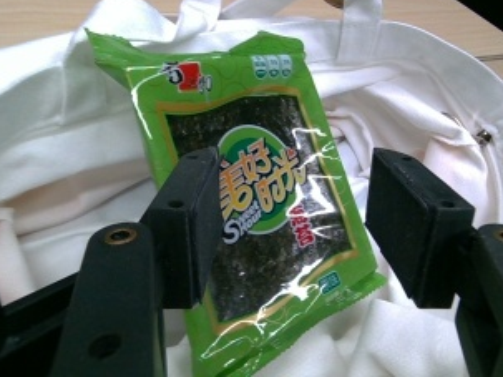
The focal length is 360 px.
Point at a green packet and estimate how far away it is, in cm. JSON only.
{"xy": [231, 98], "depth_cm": 15.8}
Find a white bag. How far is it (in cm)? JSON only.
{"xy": [34, 165], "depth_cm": 14.8}
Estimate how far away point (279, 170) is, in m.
0.17
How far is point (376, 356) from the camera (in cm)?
15.5
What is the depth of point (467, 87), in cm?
22.2
